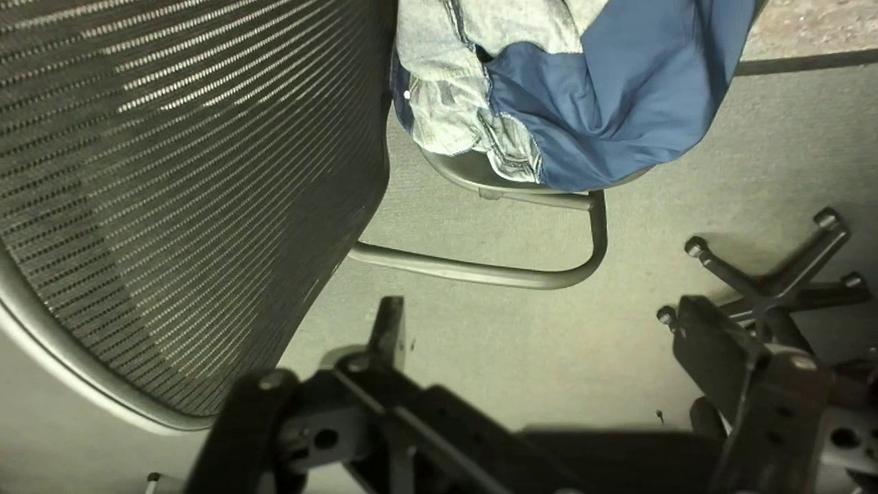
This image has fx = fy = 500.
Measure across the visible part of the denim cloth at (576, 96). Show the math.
Physical size ≈ 40.4 cm
Opposite edges: (393, 96), (724, 96)
Size in pixels = 724 - 393 = 331 px
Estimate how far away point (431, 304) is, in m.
1.79
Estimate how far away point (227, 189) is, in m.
0.39
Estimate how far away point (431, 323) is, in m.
1.87
